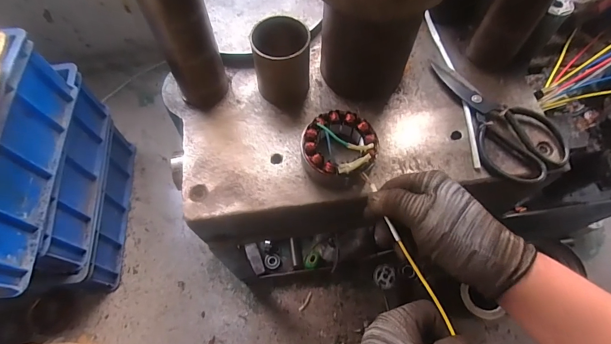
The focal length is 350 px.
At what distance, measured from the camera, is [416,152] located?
1.435ft

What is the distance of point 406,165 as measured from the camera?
1.407 feet

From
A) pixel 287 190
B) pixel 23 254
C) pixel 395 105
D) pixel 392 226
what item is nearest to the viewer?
pixel 392 226

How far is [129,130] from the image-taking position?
3.219ft

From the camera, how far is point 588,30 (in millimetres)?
836

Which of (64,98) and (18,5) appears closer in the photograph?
(64,98)

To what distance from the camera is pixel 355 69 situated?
42.6 cm

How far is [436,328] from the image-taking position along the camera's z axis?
32.2 centimetres

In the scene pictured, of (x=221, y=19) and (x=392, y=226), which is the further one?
(x=221, y=19)

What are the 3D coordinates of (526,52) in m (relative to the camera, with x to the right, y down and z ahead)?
(0.290, -0.158, 0.475)

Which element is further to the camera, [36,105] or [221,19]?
[36,105]

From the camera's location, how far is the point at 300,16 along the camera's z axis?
511mm

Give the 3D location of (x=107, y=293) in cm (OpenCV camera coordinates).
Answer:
(-44.7, 27.3, 76.8)

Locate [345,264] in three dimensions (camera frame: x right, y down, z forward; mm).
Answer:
(91, 213, 806)

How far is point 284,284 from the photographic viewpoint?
789mm

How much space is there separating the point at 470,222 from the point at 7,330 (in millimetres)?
948

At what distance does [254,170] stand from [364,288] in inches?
19.27

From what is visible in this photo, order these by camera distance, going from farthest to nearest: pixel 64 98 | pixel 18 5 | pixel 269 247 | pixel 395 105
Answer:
pixel 18 5 → pixel 269 247 → pixel 64 98 → pixel 395 105

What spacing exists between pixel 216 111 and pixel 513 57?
15.82 inches

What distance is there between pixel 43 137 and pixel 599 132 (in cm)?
89.1

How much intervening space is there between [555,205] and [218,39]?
0.618m

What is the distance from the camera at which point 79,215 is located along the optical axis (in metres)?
0.670

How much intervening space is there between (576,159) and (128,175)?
3.106 ft
